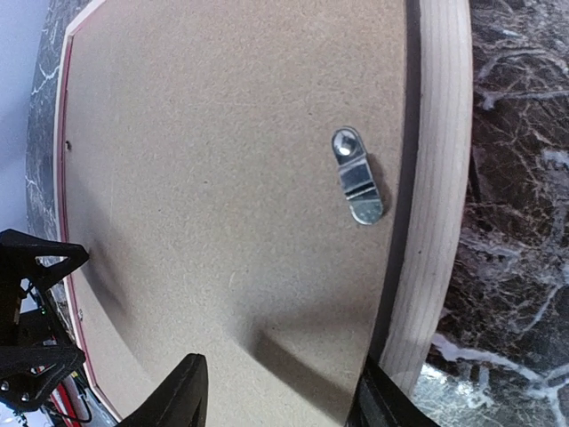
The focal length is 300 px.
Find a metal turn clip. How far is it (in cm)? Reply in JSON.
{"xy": [357, 187], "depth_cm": 7.7}
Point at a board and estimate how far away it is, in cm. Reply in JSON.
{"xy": [222, 177], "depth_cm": 10.8}
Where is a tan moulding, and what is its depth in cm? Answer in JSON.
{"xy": [436, 177], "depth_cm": 6.7}
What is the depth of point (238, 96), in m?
0.100
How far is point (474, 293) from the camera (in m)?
0.083
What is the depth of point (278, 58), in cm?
8.8
